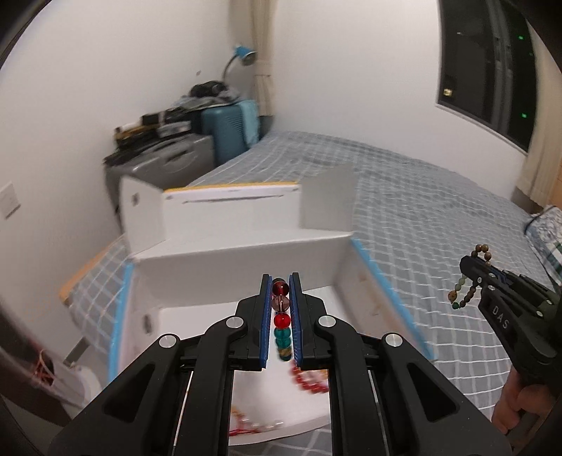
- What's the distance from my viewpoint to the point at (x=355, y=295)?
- about 0.324 metres
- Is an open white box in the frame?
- yes
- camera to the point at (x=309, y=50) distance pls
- about 0.902 metres
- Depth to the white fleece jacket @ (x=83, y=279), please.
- No white fleece jacket in view, so I can't say.
